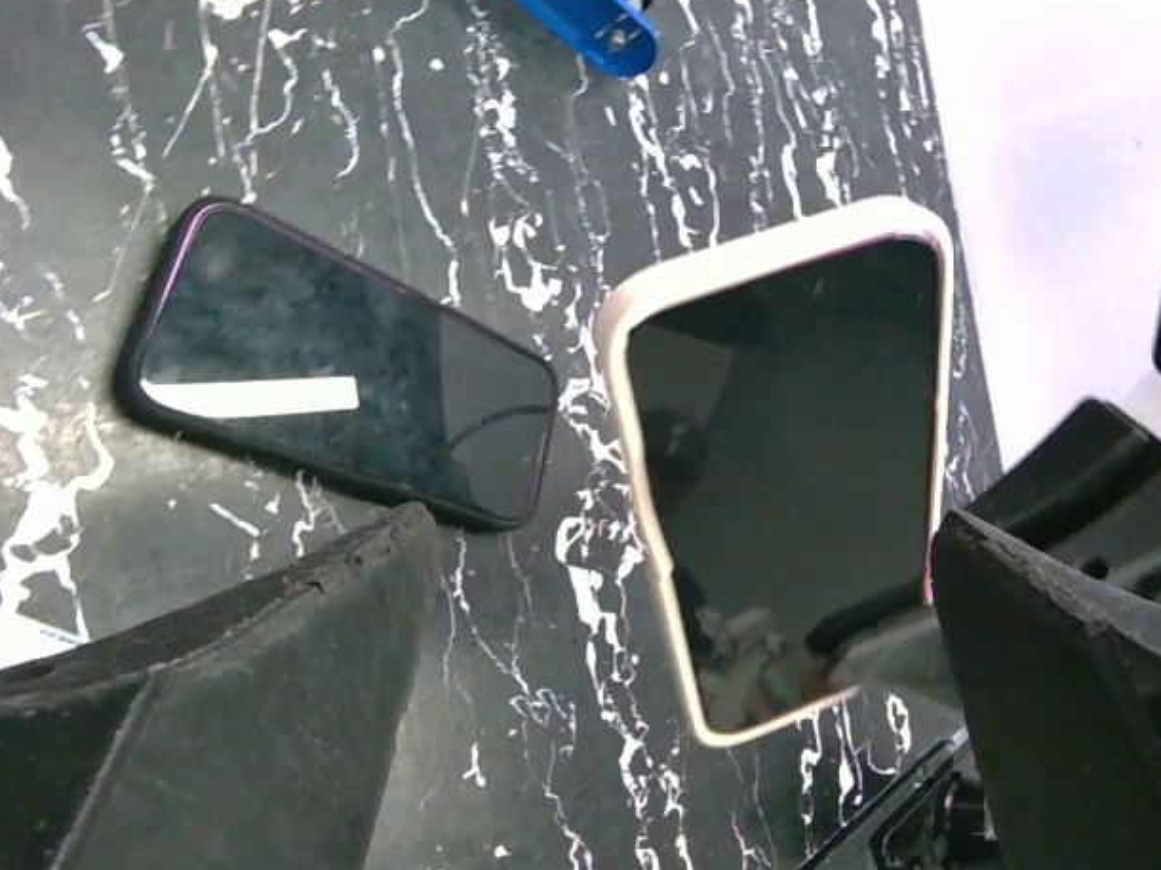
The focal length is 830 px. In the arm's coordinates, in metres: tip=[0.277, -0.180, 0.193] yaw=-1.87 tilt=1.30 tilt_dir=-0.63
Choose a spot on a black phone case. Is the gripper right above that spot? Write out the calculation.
Black phone case: at (141, 406)
Spot straight below the gripper: (256, 574)
Error right in the picture ≈ -0.043 m
Error up in the picture ≈ 0.043 m
Picture right, in the arm's axes = (cos(yaw), sin(yaw)) = (cos(-1.87), sin(-1.87)) = (-0.295, -0.956)
Picture up, in the arm's axes = (-sin(yaw), cos(yaw)) = (0.956, -0.295)
Move = error right · picture right + error up · picture up = -0.043 · (-0.295, -0.956) + 0.043 · (0.956, -0.295) = (0.054, 0.028) m
New position = tip + move = (0.277, -0.180) + (0.054, 0.028) = (0.331, -0.152) m
Distance to move = √(0.054² + 0.028²) = 0.061 m
Lined up (within 0.02 m)? 0.061 ≥ 0.02, so no
